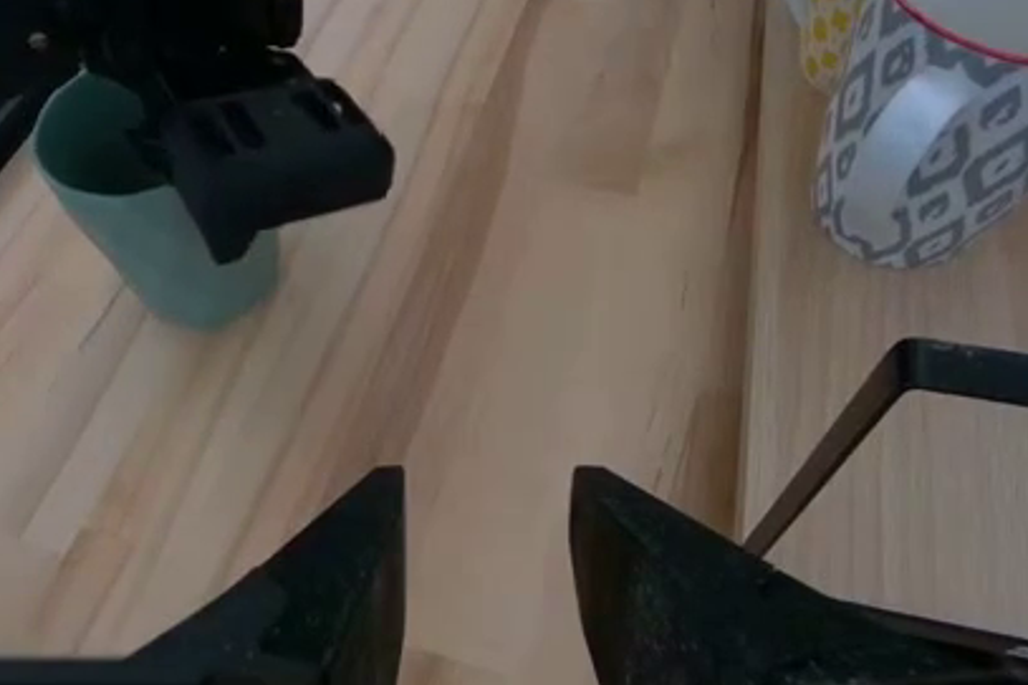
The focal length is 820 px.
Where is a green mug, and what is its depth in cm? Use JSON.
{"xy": [200, 294], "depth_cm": 35.7}
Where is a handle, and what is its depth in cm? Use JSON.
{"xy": [935, 94], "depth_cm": 23.9}
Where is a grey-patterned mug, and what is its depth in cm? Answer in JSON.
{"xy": [1019, 21], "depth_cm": 25.5}
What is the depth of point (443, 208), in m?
0.415
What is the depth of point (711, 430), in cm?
34.1
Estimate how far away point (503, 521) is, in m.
0.326
